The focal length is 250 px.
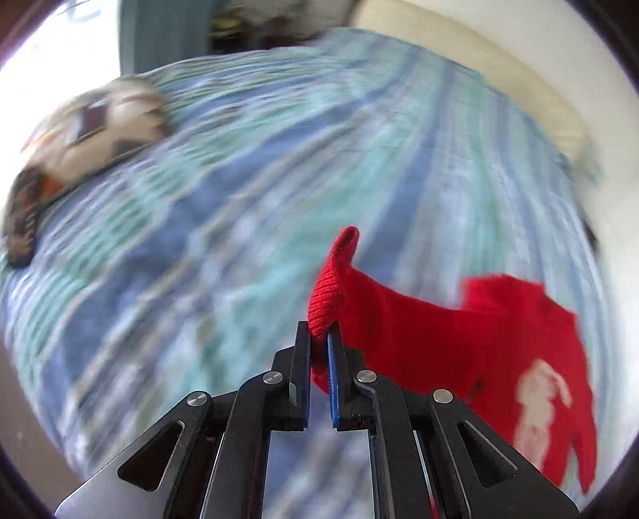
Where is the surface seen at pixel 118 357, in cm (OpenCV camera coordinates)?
(-17.6, 8.2, 15.4)

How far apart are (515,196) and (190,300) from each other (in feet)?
2.483

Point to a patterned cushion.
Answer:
(92,132)

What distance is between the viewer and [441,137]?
0.537 meters

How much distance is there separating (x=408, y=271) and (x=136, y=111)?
0.496m

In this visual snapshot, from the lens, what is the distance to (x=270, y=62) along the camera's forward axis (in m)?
0.653

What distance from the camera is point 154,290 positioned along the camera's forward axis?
197 mm

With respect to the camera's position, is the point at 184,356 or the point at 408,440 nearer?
the point at 408,440

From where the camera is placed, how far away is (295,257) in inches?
9.50

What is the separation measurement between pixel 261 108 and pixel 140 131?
23.5 cm

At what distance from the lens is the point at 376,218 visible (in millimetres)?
294

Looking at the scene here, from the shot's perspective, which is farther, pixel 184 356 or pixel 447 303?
pixel 447 303

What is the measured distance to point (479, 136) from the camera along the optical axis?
693 mm

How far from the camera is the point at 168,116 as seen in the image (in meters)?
0.334

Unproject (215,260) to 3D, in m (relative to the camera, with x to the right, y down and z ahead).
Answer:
(-0.099, -0.005, 0.227)

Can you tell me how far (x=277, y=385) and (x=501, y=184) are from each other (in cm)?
71.9

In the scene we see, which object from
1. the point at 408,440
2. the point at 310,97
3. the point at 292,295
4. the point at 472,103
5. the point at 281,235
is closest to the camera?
the point at 408,440

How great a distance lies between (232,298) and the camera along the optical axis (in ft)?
0.694
